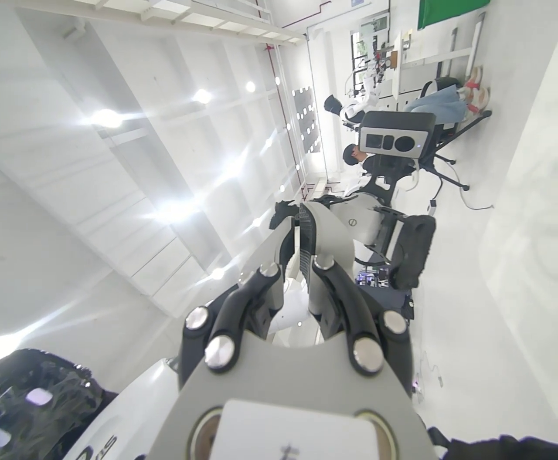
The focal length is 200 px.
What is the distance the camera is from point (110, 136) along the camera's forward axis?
288.4 cm

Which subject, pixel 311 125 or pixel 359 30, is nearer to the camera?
pixel 359 30

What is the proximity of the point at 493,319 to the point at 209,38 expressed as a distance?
588.4cm

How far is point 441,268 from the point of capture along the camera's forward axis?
2531 millimetres

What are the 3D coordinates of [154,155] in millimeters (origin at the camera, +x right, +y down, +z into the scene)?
(-2387, -1003, 3264)

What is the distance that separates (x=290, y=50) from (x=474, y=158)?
5901mm

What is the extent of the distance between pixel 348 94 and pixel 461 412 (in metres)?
6.428

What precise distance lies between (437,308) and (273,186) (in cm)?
442.3

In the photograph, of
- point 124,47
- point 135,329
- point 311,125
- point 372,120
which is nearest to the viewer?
point 372,120

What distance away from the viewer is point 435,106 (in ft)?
5.331

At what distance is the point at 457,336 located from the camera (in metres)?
1.978

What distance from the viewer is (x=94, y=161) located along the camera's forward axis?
277.1 cm

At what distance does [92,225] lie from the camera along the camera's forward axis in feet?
9.135

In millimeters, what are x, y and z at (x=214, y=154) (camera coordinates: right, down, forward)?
(-1673, -1239, 3969)

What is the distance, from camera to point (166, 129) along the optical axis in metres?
3.241

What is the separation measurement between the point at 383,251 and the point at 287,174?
238.84 inches

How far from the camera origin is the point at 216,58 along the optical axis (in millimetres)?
3980

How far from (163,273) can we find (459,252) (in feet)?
14.449

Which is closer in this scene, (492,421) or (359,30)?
(492,421)

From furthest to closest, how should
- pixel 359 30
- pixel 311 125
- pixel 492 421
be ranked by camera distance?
pixel 311 125 → pixel 359 30 → pixel 492 421

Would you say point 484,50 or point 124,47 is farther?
point 124,47

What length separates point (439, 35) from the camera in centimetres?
234.7

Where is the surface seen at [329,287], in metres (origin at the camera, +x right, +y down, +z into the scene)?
(0.014, 0.030, 0.079)
